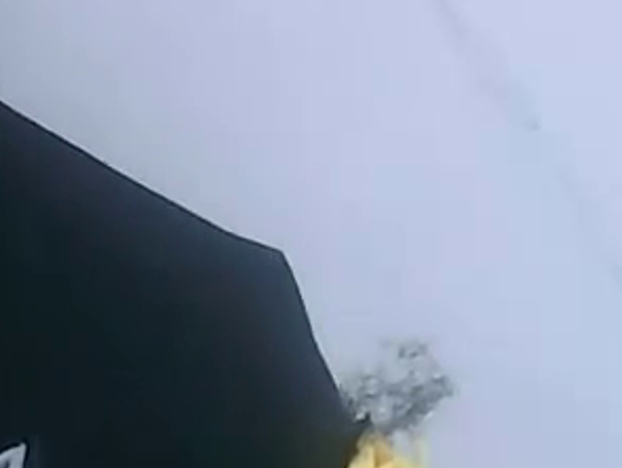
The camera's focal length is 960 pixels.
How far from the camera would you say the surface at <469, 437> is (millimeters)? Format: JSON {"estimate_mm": 755}
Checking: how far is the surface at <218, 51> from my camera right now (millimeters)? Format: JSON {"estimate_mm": 846}
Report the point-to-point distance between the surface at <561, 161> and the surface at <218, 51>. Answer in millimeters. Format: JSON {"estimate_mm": 297}
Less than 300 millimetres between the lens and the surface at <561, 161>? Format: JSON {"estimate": false}
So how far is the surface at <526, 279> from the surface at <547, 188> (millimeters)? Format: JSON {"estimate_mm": 68}
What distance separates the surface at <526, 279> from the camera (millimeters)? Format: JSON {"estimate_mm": 752}
